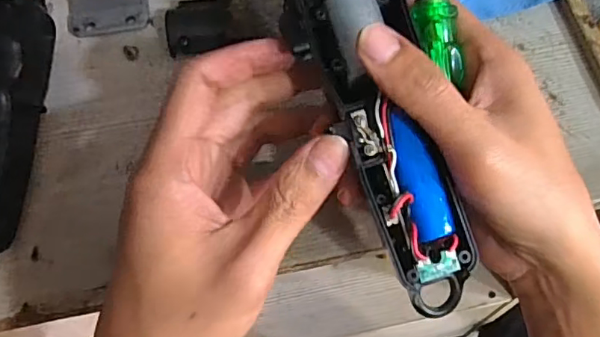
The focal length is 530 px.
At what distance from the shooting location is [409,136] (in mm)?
224

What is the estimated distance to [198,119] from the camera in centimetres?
22.6

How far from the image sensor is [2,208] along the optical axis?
0.285m

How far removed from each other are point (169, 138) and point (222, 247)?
4.8 centimetres

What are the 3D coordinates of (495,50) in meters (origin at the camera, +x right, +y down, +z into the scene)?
(0.088, -0.053, 0.229)

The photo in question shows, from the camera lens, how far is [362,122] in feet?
0.742

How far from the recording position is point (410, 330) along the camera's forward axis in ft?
2.427

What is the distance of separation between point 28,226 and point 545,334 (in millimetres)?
272

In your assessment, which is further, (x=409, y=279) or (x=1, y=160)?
(x=1, y=160)

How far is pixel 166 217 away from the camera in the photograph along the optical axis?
0.216 m

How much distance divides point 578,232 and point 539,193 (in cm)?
2.6

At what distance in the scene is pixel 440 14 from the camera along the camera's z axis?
235 mm

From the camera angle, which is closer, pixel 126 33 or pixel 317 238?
pixel 317 238

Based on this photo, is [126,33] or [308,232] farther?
[126,33]

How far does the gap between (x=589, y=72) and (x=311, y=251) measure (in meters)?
0.200

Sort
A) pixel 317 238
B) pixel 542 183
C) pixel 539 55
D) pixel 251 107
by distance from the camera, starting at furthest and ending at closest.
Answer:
pixel 539 55, pixel 317 238, pixel 251 107, pixel 542 183

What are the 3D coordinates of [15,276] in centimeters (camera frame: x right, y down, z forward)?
(-14.1, 5.4, 29.0)

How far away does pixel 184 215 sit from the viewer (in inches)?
8.60

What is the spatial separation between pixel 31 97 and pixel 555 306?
29.3 centimetres

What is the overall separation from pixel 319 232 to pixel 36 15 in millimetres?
204

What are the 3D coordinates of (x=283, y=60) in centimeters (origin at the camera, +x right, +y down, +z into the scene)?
(-0.7, -4.8, 24.1)

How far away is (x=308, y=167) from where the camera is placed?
22.4cm

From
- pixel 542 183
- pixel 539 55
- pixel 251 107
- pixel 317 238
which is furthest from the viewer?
pixel 539 55
